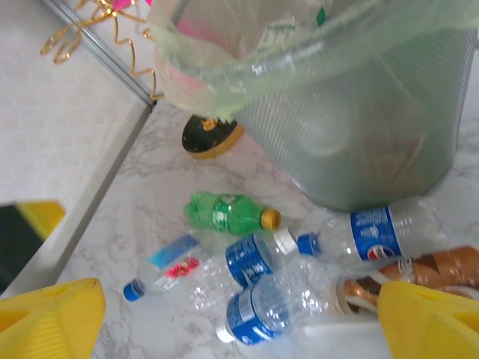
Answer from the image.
<question>From the camera's view, does the brown label sit left or right of the gripper? Format: JSON</question>
<answer>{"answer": "right"}</answer>
<question>The yellow cap near (271, 219) doesn't move, so does the brown label have to travel farther from the camera or closer to the camera to get to it? Format: JSON</question>
<answer>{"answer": "farther"}</answer>
<question>Is rightward gripper motion going to take it away from the yellow cap near (271, 219)? Format: JSON</question>
<answer>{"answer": false}</answer>
